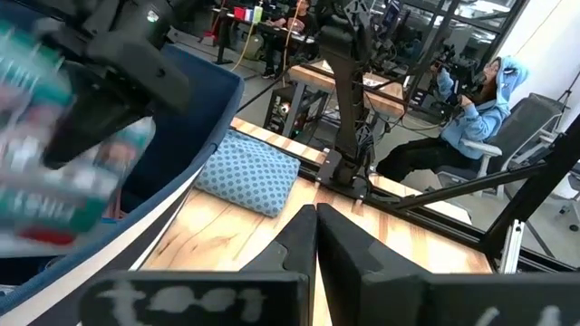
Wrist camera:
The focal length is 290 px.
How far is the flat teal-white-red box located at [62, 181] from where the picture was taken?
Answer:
0.227 metres
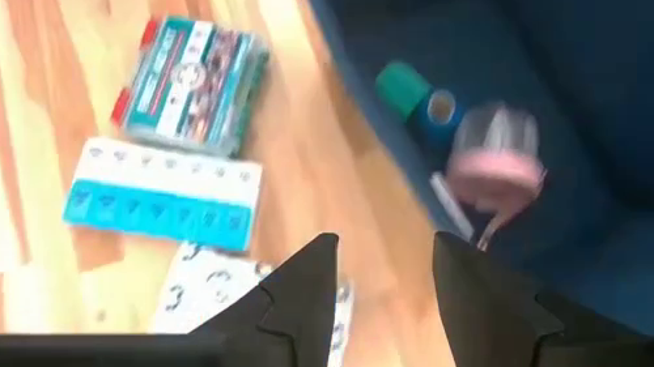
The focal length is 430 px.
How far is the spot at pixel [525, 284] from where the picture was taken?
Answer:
0.074 metres
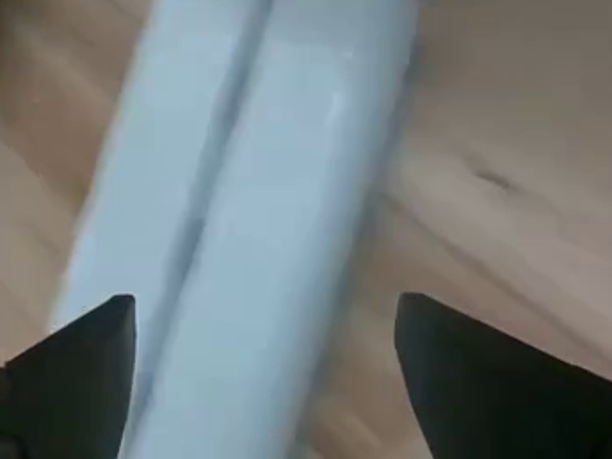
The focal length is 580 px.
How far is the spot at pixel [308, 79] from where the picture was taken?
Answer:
0.172 metres
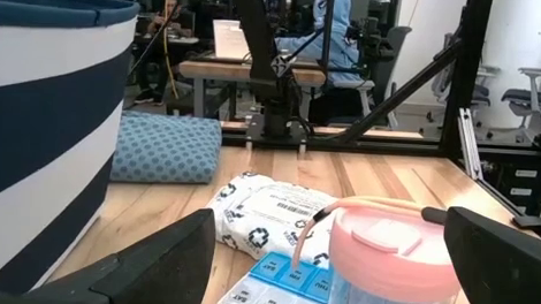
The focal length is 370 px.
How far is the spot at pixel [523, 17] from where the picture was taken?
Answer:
3.449 metres
